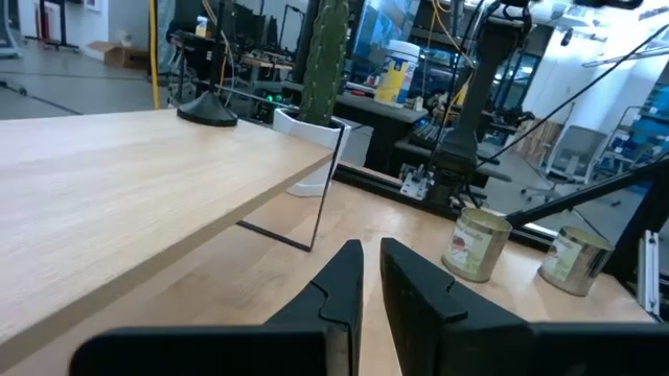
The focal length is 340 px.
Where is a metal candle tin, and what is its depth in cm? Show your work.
Pixel: (482, 230)
Opposite edges: (453, 235), (499, 255)
Span in the image = √((499 − 453)² + (255 − 235)²) = 50 px
Real span ≈ 6.9 cm
Distance from the camera = focal length × real span ÷ span in the image = 340 × 6.9 ÷ 50 = 46.9 cm
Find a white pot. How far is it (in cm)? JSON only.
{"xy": [312, 187], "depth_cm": 63.8}
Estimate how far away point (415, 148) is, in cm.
105.6
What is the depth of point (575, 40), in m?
4.22
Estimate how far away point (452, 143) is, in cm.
70.0
